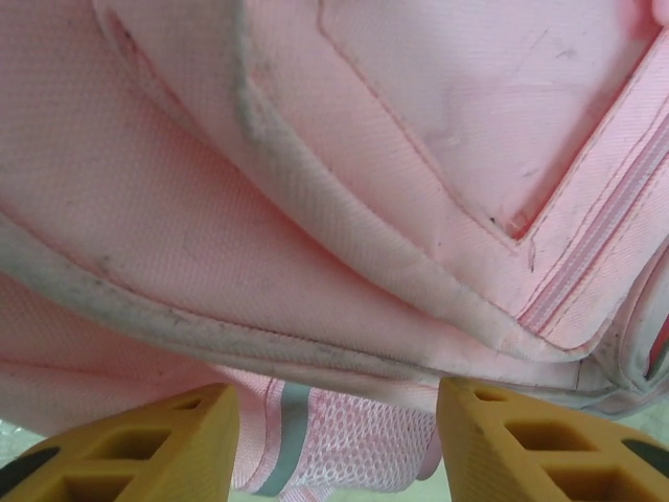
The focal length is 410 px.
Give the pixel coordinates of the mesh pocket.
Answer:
(355,455)

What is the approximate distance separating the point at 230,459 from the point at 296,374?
0.080 ft

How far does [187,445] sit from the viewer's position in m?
0.066

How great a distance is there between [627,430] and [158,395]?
8.7 cm

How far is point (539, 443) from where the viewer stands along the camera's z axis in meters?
0.073

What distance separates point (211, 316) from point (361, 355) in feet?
0.115

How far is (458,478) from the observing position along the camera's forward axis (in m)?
0.081

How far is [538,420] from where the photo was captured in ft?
0.234

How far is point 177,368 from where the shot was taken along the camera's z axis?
8.7cm

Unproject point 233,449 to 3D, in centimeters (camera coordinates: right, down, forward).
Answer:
(-2.2, 4.6, 9.2)

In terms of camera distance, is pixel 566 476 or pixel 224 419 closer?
pixel 566 476

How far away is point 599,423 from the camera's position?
0.224ft

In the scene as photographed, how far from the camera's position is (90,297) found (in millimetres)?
67

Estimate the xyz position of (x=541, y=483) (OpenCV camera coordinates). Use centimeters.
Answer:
(2.8, 3.1, 5.4)

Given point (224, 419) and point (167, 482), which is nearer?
point (167, 482)

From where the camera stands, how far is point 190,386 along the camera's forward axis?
0.293ft

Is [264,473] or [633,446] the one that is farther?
[264,473]

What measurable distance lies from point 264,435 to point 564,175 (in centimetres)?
11.1
